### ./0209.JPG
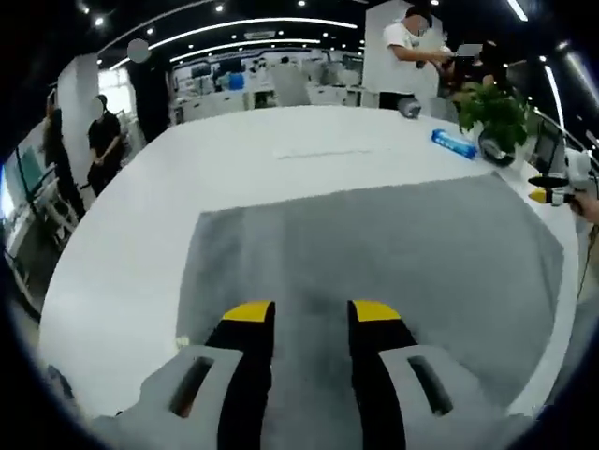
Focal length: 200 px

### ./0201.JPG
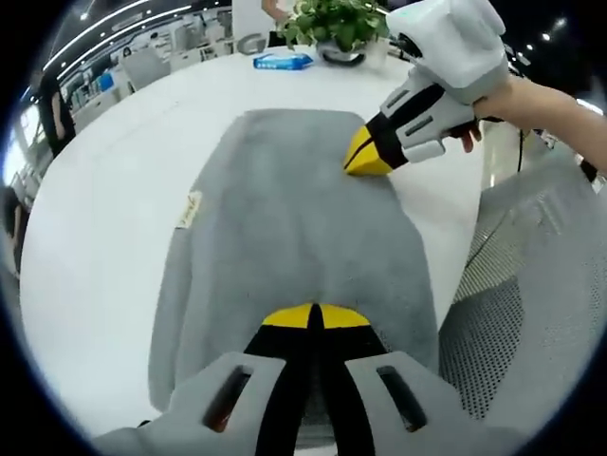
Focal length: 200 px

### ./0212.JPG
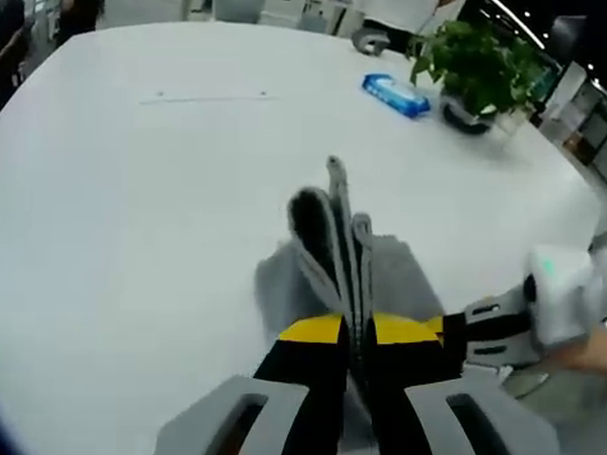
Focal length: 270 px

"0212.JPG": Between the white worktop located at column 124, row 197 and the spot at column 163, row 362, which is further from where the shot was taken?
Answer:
The white worktop located at column 124, row 197, I'd say.
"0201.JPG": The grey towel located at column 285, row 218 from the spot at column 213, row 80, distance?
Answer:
They're about 531 millimeters apart.
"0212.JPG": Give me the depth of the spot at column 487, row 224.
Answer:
Depth: 392 millimeters.
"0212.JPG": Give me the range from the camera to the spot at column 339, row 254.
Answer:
Roughly 111 millimeters.
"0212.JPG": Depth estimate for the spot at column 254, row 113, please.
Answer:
I'd say 417 millimeters.
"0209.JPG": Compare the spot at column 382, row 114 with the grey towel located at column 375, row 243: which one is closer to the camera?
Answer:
The grey towel located at column 375, row 243 is nearer.
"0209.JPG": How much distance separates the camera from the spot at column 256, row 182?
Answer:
Approximately 279 millimeters.
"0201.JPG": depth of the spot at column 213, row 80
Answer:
Close to 410 millimeters.
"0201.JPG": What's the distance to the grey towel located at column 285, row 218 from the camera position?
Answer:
Its depth is about 150 millimeters.
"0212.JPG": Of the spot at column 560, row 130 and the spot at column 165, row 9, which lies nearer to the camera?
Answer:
The closer one is the spot at column 165, row 9.
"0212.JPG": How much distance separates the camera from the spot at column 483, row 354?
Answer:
Somewhere near 162 millimeters.
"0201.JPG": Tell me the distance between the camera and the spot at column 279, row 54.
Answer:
Roughly 491 millimeters from the viewpoint.
